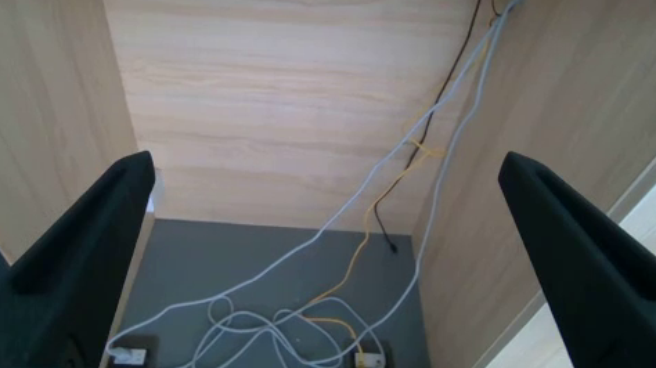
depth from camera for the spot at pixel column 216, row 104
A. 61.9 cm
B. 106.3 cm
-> B.
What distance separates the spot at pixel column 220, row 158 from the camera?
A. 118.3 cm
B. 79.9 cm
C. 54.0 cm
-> A.
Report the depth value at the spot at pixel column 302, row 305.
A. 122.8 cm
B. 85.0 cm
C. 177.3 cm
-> A.
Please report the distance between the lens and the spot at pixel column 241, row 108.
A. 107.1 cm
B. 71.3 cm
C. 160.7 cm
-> A.
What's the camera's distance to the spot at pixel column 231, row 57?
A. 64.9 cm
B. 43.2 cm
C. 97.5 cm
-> C.
